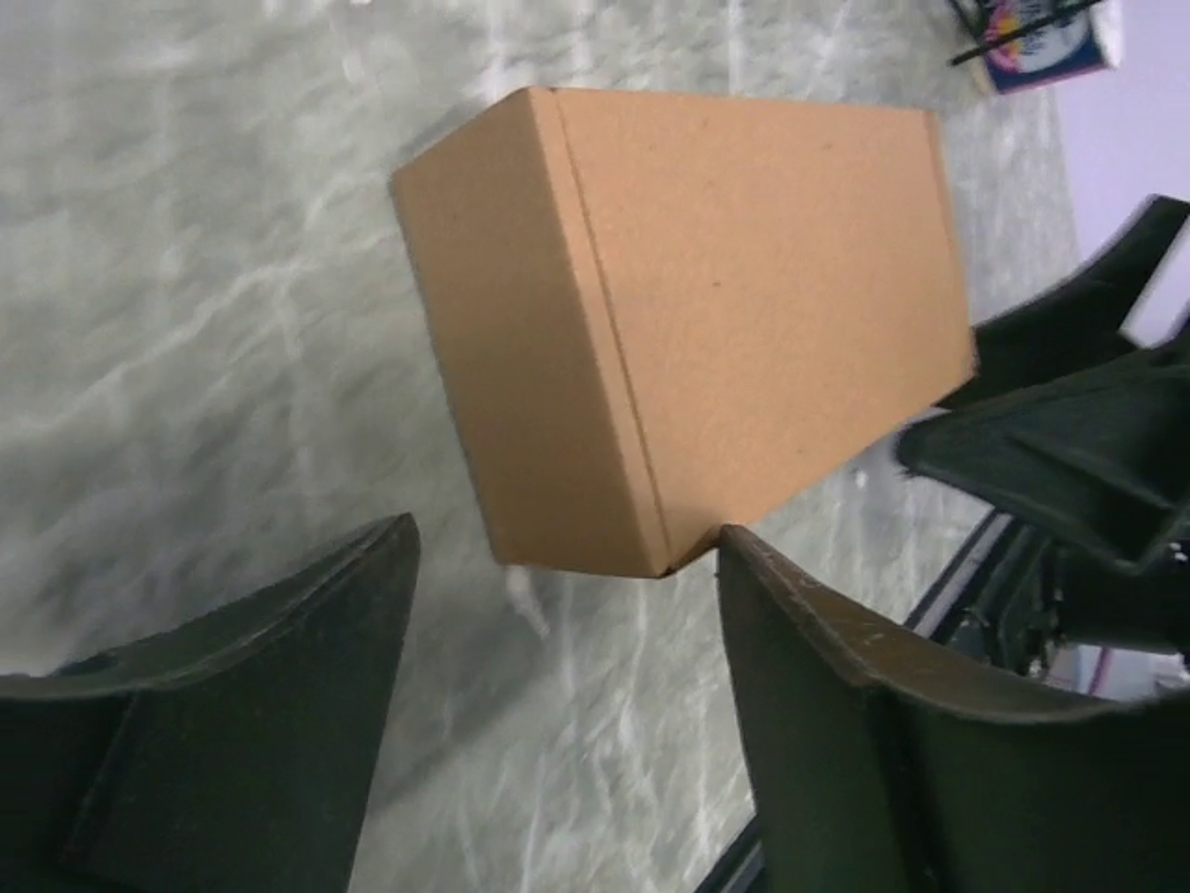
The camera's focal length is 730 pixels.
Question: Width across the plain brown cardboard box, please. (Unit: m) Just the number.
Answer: 0.091

